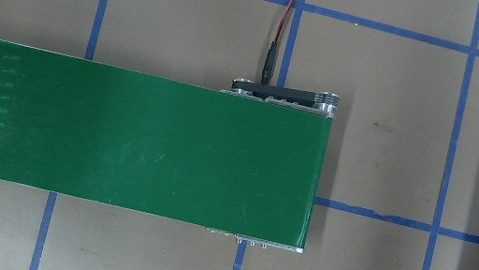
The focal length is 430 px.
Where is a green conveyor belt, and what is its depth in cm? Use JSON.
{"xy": [2, 110], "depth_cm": 46.2}
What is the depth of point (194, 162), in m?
0.470
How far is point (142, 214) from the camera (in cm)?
54.0
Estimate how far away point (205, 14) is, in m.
0.548
